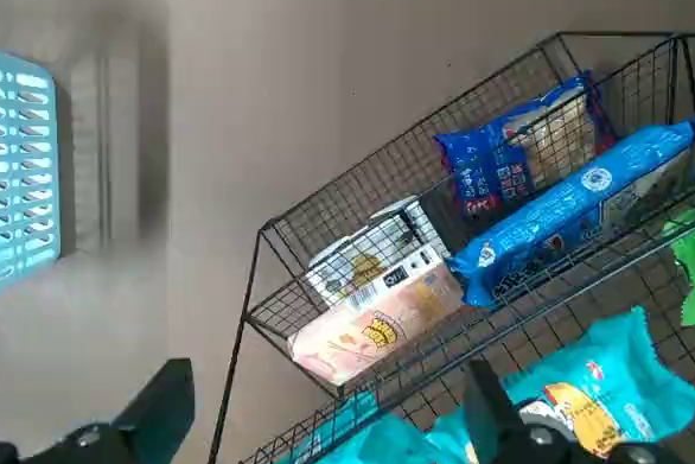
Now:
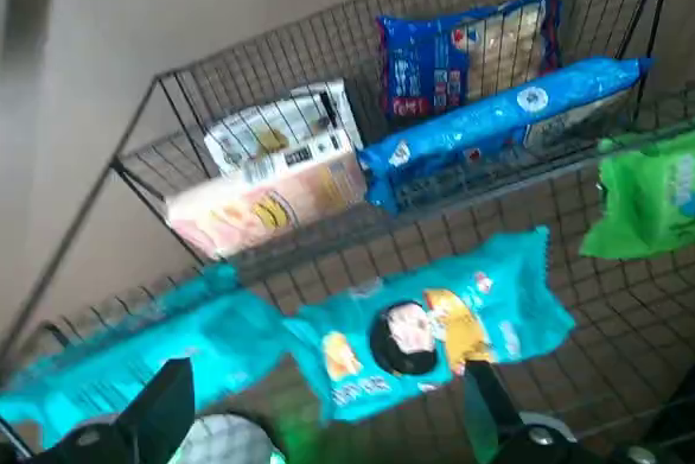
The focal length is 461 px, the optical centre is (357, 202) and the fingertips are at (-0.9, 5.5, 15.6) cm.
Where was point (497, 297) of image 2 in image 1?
[613, 381]
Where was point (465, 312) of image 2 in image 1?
[587, 401]
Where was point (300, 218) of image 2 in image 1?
[407, 333]
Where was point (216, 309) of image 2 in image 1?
[366, 434]
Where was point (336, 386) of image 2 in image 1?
out of view
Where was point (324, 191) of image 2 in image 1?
[425, 304]
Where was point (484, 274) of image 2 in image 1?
[595, 362]
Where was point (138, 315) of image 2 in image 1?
[300, 450]
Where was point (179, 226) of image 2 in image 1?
[304, 360]
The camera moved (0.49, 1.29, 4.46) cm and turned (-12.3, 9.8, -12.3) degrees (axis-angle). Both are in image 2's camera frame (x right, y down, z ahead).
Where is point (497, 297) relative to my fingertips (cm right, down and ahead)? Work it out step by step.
Same point in image 1: (613, 381)
Lens distortion: small, but the point shifts too little to triangulate reliably
Depth by eye ≈ 18.8 cm
Right of the camera = (x - centre x) * depth / focal length = (497 - 357) * 18.8 / 461 = 5.7 cm
Down from the camera = (y - centre y) * depth / focal length = (297 - 202) * 18.8 / 461 = 3.9 cm
Offset = (right, down, depth) - fingertips = (5.7, 3.9, 18.8) - (-0.9, 5.5, 15.6) = (6.6, -1.6, 3.2) cm
Would the fingertips close on that exact spot? no
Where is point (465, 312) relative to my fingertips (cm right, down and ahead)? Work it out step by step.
Same point in image 1: (587, 401)
Lens distortion: small, but the point shifts too little to triangulate reliably
Depth by eye ≈ 18.8 cm
Right of the camera = (x - centre x) * depth / focal length = (465 - 357) * 18.8 / 461 = 4.4 cm
Down from the camera = (y - centre y) * depth / focal length = (312 - 202) * 18.8 / 461 = 4.5 cm
Offset = (right, down, depth) - fingertips = (4.4, 4.5, 18.8) - (-0.9, 5.5, 15.6) = (5.3, -1.0, 3.2) cm
Would the fingertips close on that exact spot? no
